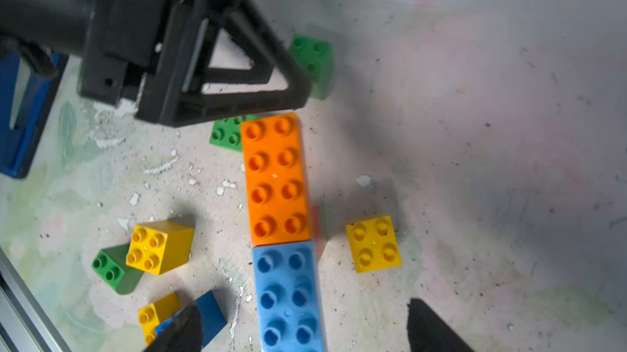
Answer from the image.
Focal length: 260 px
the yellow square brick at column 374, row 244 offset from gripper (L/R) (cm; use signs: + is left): -5
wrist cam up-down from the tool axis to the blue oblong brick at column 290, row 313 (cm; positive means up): -3
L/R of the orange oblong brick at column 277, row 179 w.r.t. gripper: left
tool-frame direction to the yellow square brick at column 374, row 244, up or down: down
